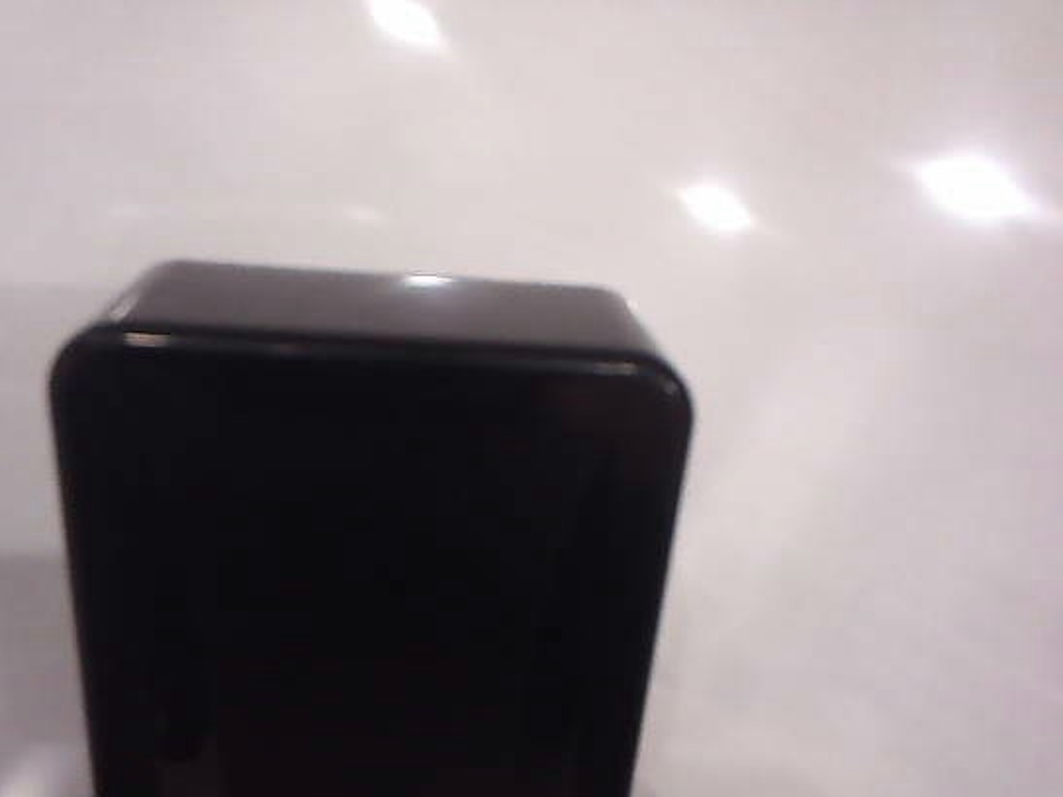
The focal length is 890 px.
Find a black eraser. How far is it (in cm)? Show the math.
Pixel: (369, 608)
Edges: (73, 601), (662, 601)
Size in the image = 662 - 73 = 589 px
True size ≈ 4.8 cm
Depth = focal length · true size / size in the image = 890 · 4.8 / 589 = 7.3 cm
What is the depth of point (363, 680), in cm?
7.7
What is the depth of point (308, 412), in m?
0.068
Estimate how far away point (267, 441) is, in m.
0.069
